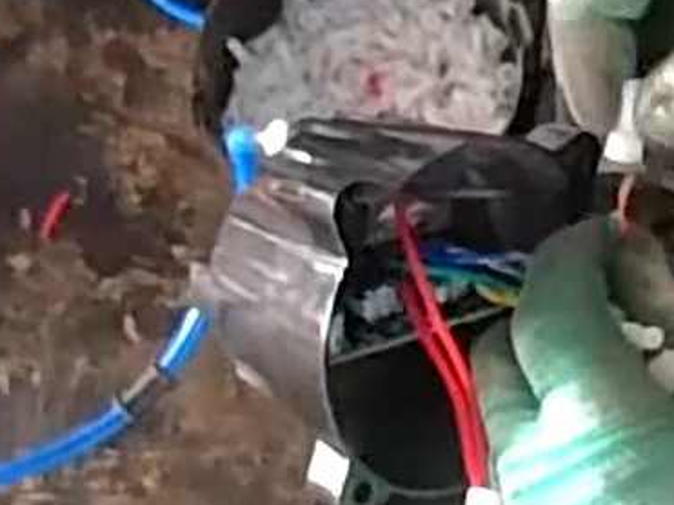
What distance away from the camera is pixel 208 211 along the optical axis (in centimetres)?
62.0

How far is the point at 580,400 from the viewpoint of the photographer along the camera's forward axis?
0.291 meters

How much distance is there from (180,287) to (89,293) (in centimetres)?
4.1

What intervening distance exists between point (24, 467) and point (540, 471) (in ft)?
0.925

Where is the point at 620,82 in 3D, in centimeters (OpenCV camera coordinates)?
(7.0, -4.2, 31.5)

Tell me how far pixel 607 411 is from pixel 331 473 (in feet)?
0.245

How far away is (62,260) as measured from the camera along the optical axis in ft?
2.045

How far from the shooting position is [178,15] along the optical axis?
2.129 ft

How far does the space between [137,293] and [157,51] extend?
0.121 m

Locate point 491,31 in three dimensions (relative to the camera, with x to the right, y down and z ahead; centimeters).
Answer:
(7.2, -10.2, 60.2)

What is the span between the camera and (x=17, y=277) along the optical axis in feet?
2.046

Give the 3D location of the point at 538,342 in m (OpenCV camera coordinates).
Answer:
(0.048, 0.021, 0.302)

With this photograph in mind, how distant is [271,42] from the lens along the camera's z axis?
2.038 ft

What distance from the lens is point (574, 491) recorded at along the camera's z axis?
0.287m

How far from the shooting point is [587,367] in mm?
294

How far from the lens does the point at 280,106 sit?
61.5 cm
